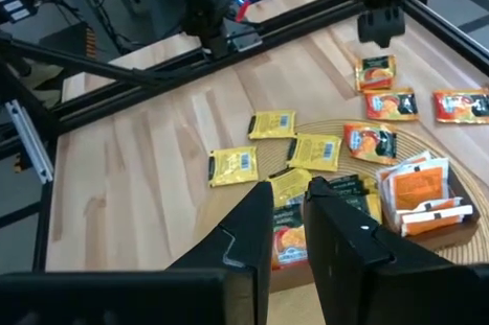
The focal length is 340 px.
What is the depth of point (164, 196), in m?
0.520
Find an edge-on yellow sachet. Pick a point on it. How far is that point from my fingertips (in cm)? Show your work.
Where the fingertips would meet: pixel (293, 199), depth ≈ 10.9 cm
Edge-on yellow sachet: pixel (234, 166), depth ≈ 51.7 cm
Forward = object depth − fingertip depth = 51.7 − 10.9 = 40.8 cm
Right of the fingertips ≈ -5.1 cm
Down from the fingertips ≈ 1.9 cm
Straight-line distance = √(forward² + right² + down²) = √(40.8² + (-5.1)² + 1.9²) = 41.2 cm
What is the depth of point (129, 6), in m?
2.552
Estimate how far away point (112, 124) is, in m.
0.650
